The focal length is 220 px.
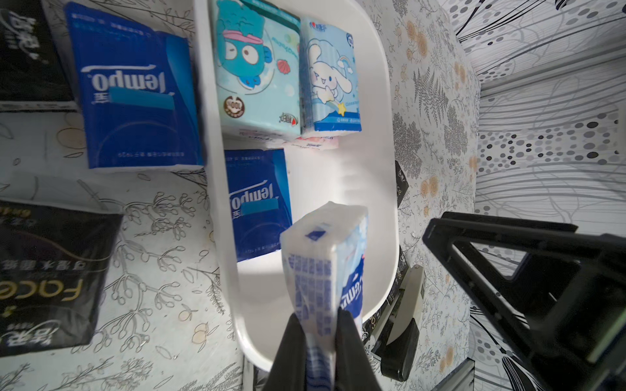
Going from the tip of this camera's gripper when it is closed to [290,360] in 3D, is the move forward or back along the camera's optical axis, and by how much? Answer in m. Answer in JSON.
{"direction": "back", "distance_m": 0.029}

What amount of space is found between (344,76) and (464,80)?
0.560 meters

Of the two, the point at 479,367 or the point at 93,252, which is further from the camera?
the point at 479,367

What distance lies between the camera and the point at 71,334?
10.6 cm

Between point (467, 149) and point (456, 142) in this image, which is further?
point (467, 149)

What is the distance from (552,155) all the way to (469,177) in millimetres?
202

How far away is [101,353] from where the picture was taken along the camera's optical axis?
0.130 m

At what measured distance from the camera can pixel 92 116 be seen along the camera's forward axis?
107mm

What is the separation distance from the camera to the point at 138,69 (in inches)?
4.60

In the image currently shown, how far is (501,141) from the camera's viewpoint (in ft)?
2.108

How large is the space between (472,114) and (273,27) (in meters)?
0.675

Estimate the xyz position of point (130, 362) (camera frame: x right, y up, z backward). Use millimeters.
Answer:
(-118, -98, -139)

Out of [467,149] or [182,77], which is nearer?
[182,77]

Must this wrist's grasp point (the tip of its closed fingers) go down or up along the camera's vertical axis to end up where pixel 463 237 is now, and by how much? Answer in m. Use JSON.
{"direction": "up", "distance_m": 0.029}

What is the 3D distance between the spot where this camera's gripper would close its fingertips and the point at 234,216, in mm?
86

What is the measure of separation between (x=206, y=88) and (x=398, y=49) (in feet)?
1.136

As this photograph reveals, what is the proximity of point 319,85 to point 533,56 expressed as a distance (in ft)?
2.395

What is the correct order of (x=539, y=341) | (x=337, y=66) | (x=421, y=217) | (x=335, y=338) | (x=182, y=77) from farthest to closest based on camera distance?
(x=421, y=217) → (x=337, y=66) → (x=182, y=77) → (x=539, y=341) → (x=335, y=338)

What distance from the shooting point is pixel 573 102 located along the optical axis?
55.1 centimetres

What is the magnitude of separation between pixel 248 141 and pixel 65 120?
0.320ft

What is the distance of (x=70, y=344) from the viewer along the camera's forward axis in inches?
4.20

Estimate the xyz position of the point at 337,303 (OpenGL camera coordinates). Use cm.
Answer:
(0.7, -3.5, -7.8)

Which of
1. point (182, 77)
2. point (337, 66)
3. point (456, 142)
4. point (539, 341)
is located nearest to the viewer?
point (539, 341)

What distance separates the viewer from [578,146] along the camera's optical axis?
1.762ft

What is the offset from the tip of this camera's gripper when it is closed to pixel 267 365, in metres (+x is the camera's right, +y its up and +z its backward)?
(-0.029, -0.042, -0.034)

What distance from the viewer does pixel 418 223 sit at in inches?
15.66

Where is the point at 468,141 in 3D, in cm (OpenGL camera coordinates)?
(40.4, 13.8, -58.9)
